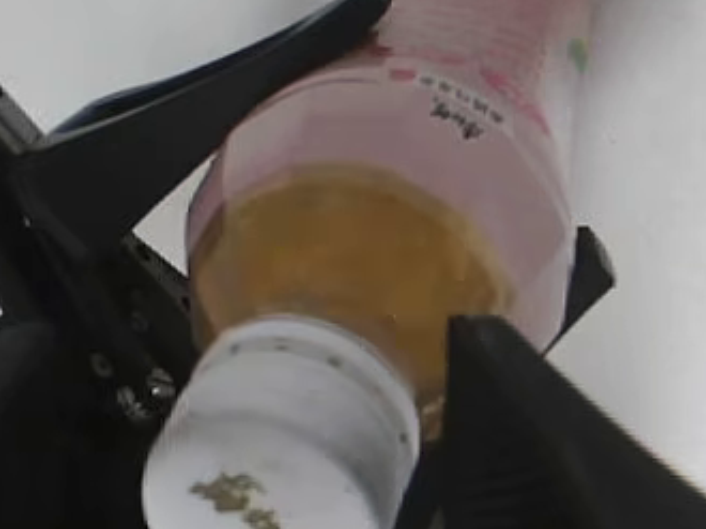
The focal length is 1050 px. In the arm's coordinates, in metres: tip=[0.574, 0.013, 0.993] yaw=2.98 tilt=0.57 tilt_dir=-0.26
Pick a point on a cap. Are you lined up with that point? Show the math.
Cap: pixel (285, 452)
Where the gripper would land: (253, 394)
Error right in the image ≈ 0.006 m
Error up in the image ≈ -0.002 m
Image right, in the arm's axes = (cos(yaw), sin(yaw)) = (cos(2.98), sin(2.98)) = (-0.987, 0.161)
Image up, in the arm's axes = (-sin(yaw), cos(yaw)) = (-0.161, -0.987)
Move = error right · image right + error up · image up = 0.006 · (-0.987, 0.161) + (-0.002) · (-0.161, -0.987) = (-0.006, 0.003) m
Goal = tip + move = (0.574, 0.013) + (-0.006, 0.003) = (0.568, 0.016) m
Length of the move = √((-0.006)² + 0.003²) = 0.007 m
Lined up (within 0.02 m)? 0.007 < 0.02, so yes
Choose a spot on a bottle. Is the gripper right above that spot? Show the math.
Bottle: pixel (384, 202)
Where the gripper would land: (253, 394)
Error right in the image ≈ -0.003 m
Error up in the image ≈ 0.010 m
Image right, in the arm's axes = (cos(yaw), sin(yaw)) = (cos(2.98), sin(2.98)) = (-0.987, 0.161)
Image up, in the arm's axes = (-sin(yaw), cos(yaw)) = (-0.161, -0.987)
Move = error right · image right + error up · image up = -0.003 · (-0.987, 0.161) + 0.010 · (-0.161, -0.987) = (0.001, -0.010) m
Goal = tip + move = (0.574, 0.013) + (0.001, -0.010) = (0.575, 0.003) m
Length of the move = √(0.001² + (-0.010)²) = 0.010 m
Lined up (within 0.02 m)? 0.010 < 0.02, so yes
